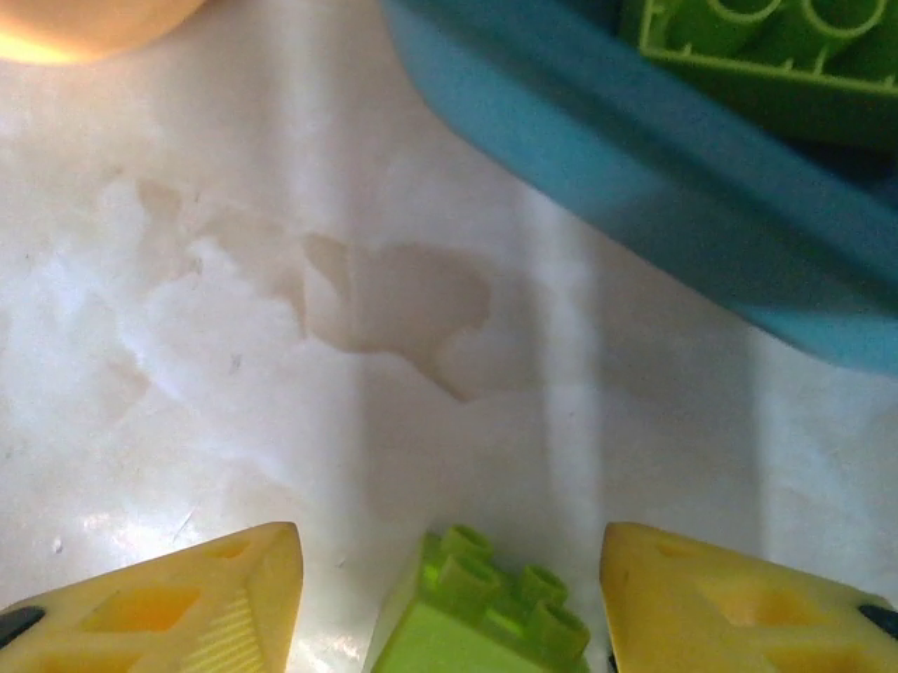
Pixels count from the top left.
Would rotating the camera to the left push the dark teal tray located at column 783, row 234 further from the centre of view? Yes
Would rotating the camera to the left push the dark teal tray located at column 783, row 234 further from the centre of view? Yes
